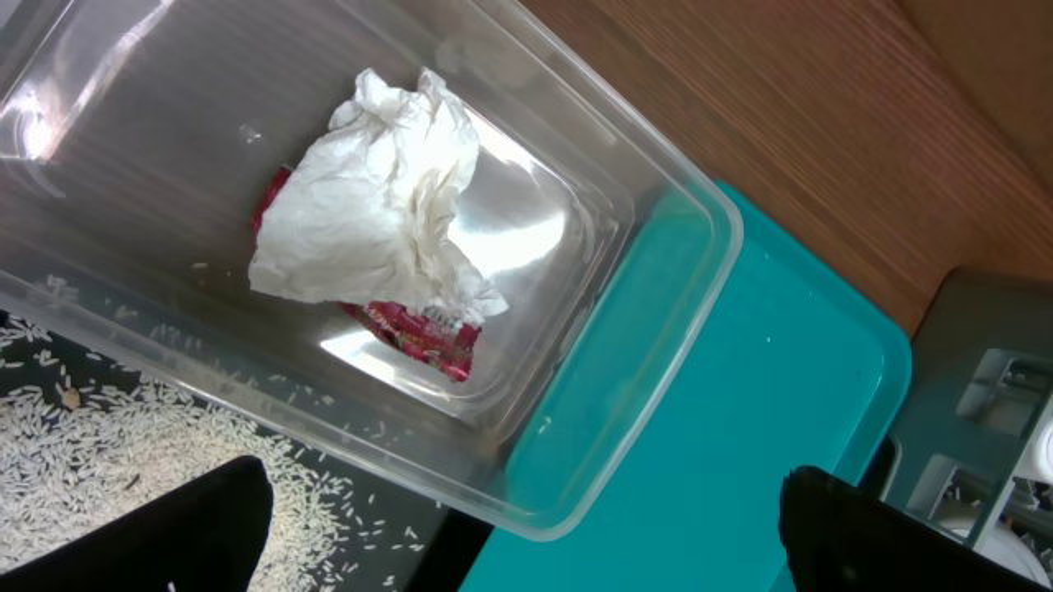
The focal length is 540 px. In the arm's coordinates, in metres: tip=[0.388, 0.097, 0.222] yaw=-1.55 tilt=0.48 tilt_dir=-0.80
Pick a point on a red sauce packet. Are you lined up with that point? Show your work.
Red sauce packet: at (425, 336)
Going straight down, the gripper lands at: (396, 316)
Gap right in the image ≈ 0.015 m
Gap up in the image ≈ -0.011 m
Image right, in the arm's axes = (cos(yaw), sin(yaw)) = (cos(-1.55), sin(-1.55)) = (0.021, -1.000)
Image up, in the arm's axes = (-sin(yaw), cos(yaw)) = (1.000, 0.021)
Move = gap right * image right + gap up * image up = 0.015 * (0.021, -1.000) + (-0.011) * (1.000, 0.021) = (-0.011, -0.015) m
Goal = tip + move = (0.388, 0.097) + (-0.011, -0.015) = (0.377, 0.082) m
Distance to move = sqrt((-0.011)^2 + (-0.015)^2) = 0.019 m
Lined up (within 0.02 m)? 0.019 < 0.02, so yes
